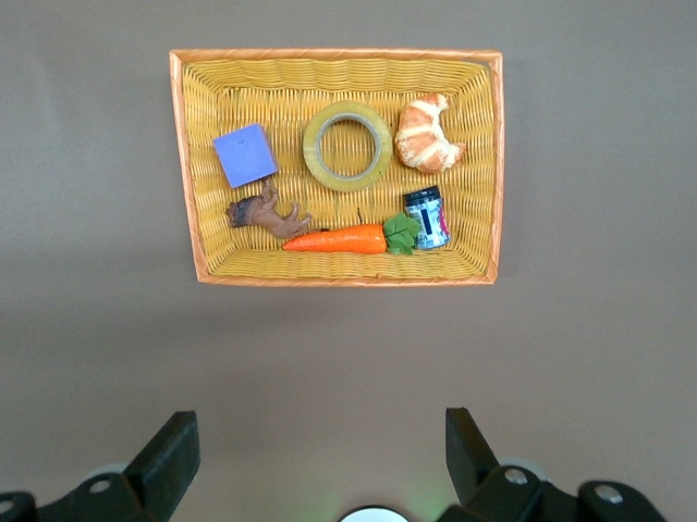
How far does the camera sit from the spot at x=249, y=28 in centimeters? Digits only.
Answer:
54.4
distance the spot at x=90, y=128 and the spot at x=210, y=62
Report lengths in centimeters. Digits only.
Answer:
20.9
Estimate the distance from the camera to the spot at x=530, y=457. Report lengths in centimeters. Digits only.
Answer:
67.0
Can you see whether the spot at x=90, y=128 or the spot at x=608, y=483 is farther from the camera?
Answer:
spot at x=90, y=128
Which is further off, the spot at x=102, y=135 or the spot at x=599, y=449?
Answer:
spot at x=599, y=449
